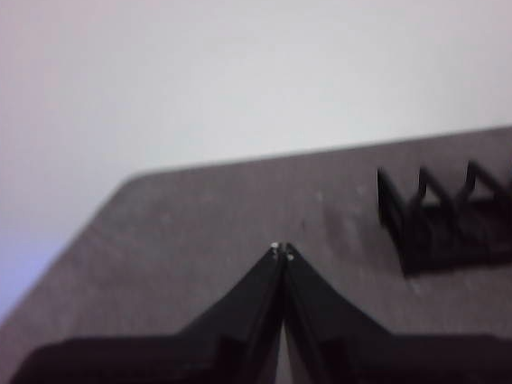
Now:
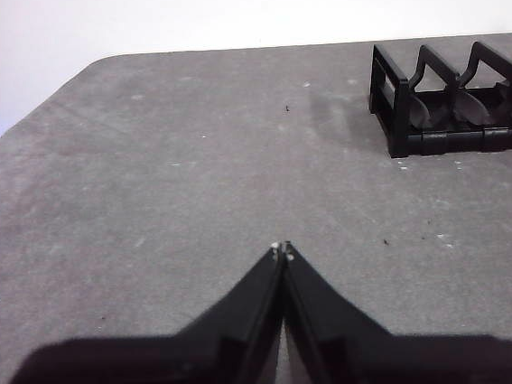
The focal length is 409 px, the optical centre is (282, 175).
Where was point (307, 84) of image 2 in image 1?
[320, 195]
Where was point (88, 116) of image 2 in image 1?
[123, 242]
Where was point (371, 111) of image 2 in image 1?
[381, 225]
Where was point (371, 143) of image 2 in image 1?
[384, 261]
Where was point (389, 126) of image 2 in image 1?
[399, 245]
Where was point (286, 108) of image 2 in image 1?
[302, 224]
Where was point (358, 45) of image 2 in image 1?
[365, 150]
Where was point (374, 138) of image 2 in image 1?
[386, 256]
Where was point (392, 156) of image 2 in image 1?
[405, 276]
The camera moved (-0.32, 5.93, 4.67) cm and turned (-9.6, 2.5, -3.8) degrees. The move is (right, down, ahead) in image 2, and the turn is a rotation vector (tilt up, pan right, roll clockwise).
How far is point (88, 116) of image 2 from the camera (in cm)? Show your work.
Same point in image 1: (123, 242)
Lens distortion: small
With the camera's turn undone = (123, 242) rotated by (9.6, -2.5, 3.8) degrees = (102, 162)
Disparity in y = 162 - 116 = 46 px
Pixels from centre = 162 - 175 = -13 px
Depth = (focal length * move down - pixels from centre * move ahead) / disparity = (409 * 5.93 - (-13) * 4.67) / 46 = (2425.37 - (-60.71)) / 46 = 2486.08 / 46 = 54.0 cm
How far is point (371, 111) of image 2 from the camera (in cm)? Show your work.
Same point in image 1: (381, 225)
Lens distortion: small
With the camera's turn undone = (381, 225) rotated by (9.6, -2.5, 3.8) degrees = (360, 162)
Disparity in y = 162 - 111 = 51 px
Pixels from centre = 162 - 175 = -13 px
Depth = (focal length * move down - pixels from centre * move ahead) / disparity = (409 * 5.93 - (-13) * 4.67) / 51 = (2425.37 - (-60.71)) / 51 = 2486.08 / 51 = 48.7 cm
